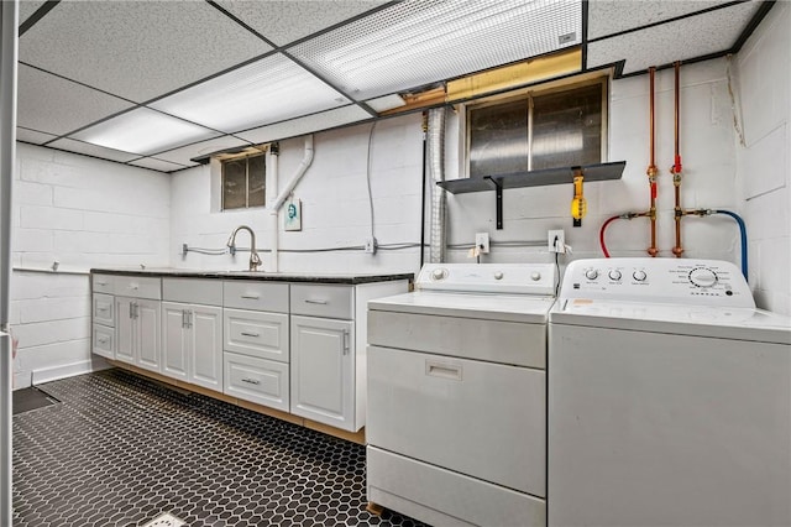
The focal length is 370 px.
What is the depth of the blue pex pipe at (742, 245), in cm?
156.2
